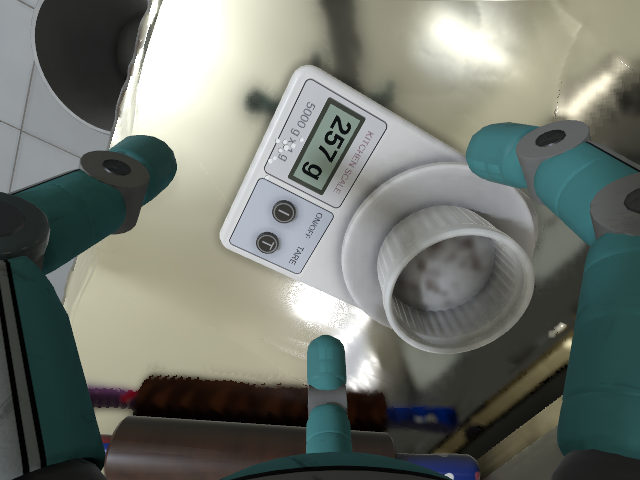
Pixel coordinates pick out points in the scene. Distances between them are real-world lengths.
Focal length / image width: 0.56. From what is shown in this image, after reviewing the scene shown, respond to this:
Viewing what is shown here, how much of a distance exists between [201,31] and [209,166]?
8.8 centimetres

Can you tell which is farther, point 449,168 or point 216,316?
point 216,316

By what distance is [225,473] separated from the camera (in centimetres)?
33.9

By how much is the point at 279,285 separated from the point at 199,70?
0.577ft

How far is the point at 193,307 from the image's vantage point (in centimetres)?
32.6

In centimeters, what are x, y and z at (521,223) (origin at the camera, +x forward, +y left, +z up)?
(25.1, -13.9, 1.1)

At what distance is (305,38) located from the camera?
0.777ft

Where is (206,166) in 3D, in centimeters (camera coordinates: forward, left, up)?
(27.2, 8.5, 5.5)

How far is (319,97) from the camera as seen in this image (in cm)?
23.0

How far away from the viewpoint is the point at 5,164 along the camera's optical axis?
1029mm

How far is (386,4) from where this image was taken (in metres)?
0.229

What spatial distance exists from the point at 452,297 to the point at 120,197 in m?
0.229

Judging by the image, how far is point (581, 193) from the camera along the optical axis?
0.303 feet

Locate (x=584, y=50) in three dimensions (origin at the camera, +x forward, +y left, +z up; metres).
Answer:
(0.241, -0.176, 0.126)

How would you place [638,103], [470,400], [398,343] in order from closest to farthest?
[638,103] → [398,343] → [470,400]

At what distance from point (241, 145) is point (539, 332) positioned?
316mm

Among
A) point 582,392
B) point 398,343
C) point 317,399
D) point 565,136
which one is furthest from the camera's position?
point 398,343

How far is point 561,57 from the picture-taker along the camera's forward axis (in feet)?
0.798

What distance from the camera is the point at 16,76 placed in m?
0.933

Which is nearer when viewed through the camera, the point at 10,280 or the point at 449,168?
the point at 10,280

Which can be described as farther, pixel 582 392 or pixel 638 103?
pixel 638 103

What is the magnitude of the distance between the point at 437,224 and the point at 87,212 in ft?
0.588

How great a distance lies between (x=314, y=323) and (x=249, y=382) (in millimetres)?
98
